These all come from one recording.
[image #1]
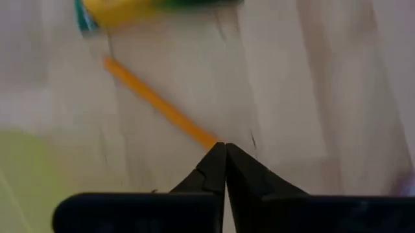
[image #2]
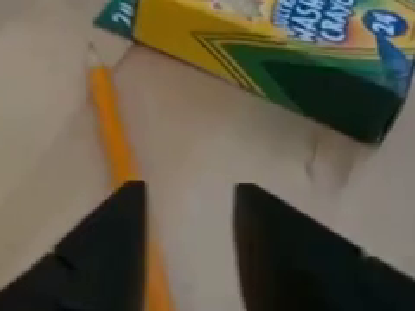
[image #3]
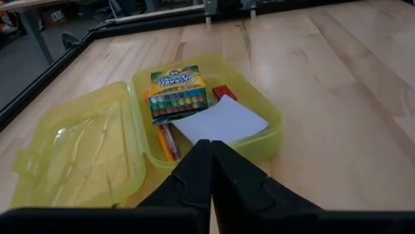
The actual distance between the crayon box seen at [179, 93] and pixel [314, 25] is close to 14.5 in.
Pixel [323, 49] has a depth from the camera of 18.9 in.
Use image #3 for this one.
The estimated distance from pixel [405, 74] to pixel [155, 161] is 13.6 in.
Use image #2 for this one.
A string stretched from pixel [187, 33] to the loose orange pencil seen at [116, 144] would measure 2.0 in.
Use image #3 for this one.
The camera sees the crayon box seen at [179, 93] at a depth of 13.6 in.
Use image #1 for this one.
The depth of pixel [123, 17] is 5.5 in.
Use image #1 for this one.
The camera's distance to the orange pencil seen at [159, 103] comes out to 5.4 in.
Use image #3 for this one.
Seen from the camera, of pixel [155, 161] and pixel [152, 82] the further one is pixel [152, 82].
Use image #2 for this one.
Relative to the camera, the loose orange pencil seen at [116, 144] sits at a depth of 7.3 in.
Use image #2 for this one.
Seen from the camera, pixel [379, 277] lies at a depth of 2.8 in.
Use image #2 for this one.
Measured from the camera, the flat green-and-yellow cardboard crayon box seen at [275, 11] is 8.0 in away.
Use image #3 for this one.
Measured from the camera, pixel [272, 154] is 11.4 in away.
